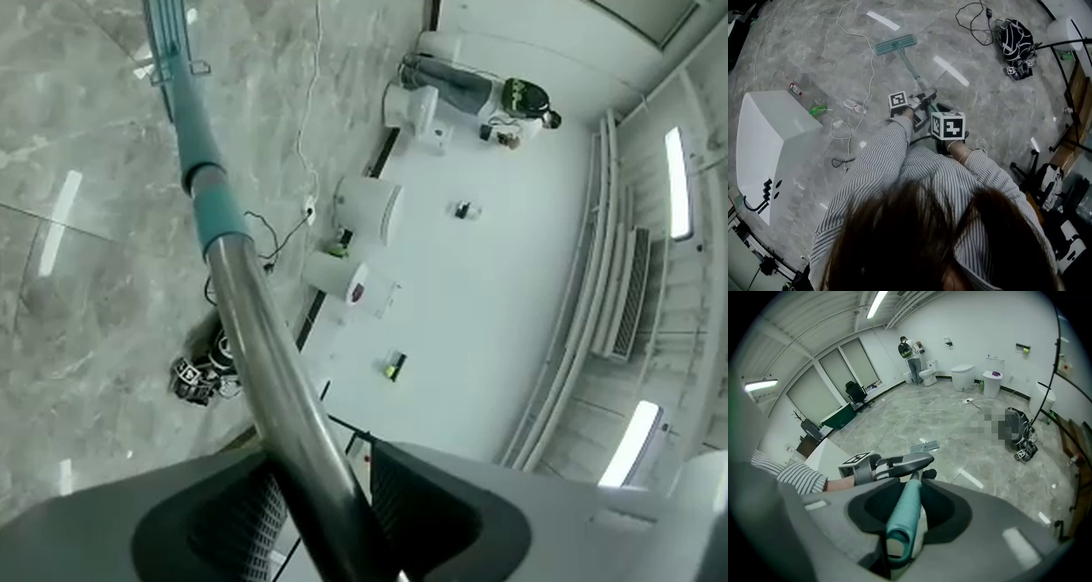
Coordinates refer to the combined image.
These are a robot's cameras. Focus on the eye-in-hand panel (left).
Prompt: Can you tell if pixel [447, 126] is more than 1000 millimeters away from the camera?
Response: yes

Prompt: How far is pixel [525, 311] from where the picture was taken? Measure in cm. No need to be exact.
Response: Approximately 256 centimeters.

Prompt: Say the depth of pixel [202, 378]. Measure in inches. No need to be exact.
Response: That's 38 inches.

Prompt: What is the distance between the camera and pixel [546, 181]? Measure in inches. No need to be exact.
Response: 109 inches.

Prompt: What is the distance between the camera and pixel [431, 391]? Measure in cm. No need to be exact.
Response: Around 248 centimeters.

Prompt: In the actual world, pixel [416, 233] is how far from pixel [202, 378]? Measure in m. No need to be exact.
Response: Straight line: 2.39 meters.

